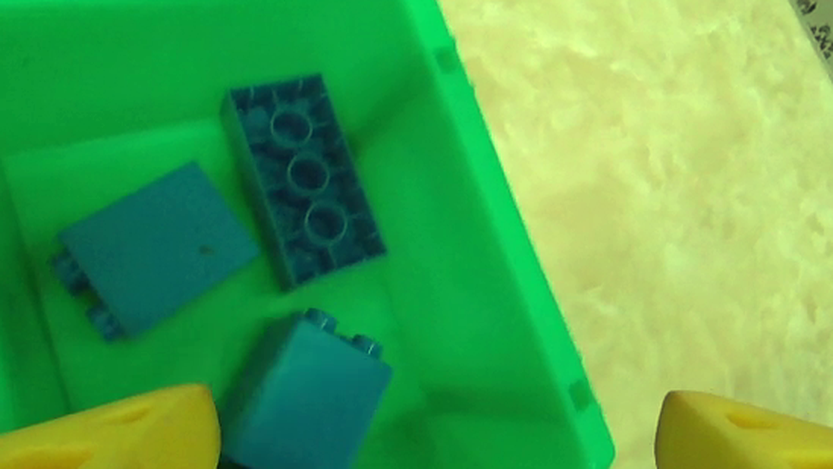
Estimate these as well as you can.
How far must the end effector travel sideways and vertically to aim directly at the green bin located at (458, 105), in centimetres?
0.5 centimeters to the right and 2.7 centimeters up in the end effector's frame.
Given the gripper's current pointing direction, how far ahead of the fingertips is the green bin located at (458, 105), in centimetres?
Roughly 7.7 centimeters ahead of the tips.
